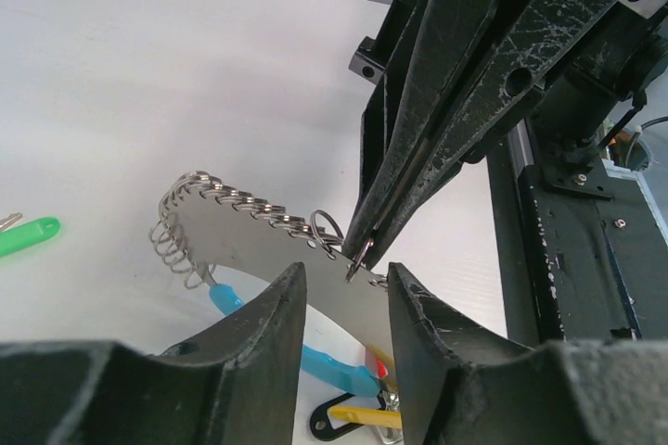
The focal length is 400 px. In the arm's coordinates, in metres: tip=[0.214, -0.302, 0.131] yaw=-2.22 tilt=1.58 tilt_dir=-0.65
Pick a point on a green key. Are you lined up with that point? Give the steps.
Green key: at (32, 232)
Going straight down, the gripper lands at: (339, 306)
Error right in the image ≈ -0.206 m
Error up in the image ≈ 0.091 m
Image right, in the arm's axes = (cos(yaw), sin(yaw)) = (cos(-2.22), sin(-2.22)) = (-0.605, -0.797)
Image up, in the arm's axes = (-sin(yaw), cos(yaw)) = (0.797, -0.605)
Move = error right × image right + error up × image up = -0.206 × (-0.605, -0.797) + 0.091 × (0.797, -0.605) = (0.197, 0.109) m
Target = tip + move = (0.214, -0.302) + (0.197, 0.109) = (0.411, -0.193) m
Length of the move = √(0.197² + 0.109²) = 0.225 m
Lined up (within 0.02 m)? 0.225 ≥ 0.02, so no
